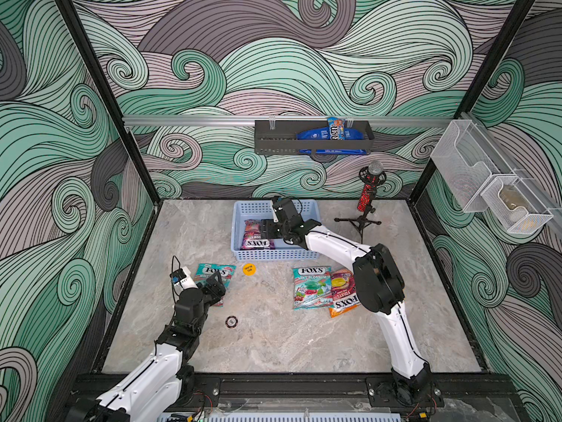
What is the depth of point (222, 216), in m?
1.19
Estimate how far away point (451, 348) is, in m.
0.83
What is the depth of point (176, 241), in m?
1.09
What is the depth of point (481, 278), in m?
0.88
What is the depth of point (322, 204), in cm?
121.3
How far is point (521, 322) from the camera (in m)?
0.74
